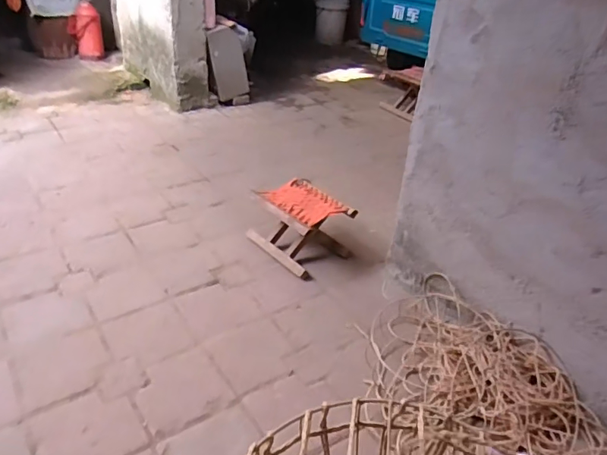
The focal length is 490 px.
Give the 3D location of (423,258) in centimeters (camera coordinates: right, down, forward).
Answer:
(35.3, 9.2, 143.1)

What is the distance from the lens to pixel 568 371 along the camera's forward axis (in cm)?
115.3

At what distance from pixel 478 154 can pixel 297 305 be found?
64.8cm

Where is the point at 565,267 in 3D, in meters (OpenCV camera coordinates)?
(0.582, 0.088, 1.083)

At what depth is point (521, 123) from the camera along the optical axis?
1.059m

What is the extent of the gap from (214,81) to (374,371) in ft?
7.002

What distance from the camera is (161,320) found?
132.9 cm

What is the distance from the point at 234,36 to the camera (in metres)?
2.755

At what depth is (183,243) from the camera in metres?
1.640

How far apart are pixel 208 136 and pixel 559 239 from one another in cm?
183.6

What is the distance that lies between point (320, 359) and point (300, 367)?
0.059 m

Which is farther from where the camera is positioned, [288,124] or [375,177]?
[288,124]

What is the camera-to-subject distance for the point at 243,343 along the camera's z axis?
1276 mm

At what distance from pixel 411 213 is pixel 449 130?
0.286 m

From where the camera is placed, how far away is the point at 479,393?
1168 mm

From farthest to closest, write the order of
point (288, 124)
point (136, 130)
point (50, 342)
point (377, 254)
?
point (288, 124)
point (136, 130)
point (377, 254)
point (50, 342)

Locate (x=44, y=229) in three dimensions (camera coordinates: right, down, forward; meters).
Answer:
(-0.892, 0.007, 1.678)

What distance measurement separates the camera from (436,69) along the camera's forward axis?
119.0 centimetres

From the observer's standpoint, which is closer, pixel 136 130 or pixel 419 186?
pixel 419 186

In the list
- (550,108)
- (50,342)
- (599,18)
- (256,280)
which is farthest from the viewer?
(256,280)

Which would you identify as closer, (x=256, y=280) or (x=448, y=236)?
(x=448, y=236)

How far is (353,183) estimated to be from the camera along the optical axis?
210.9 centimetres

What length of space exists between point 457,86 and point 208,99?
1.966 metres
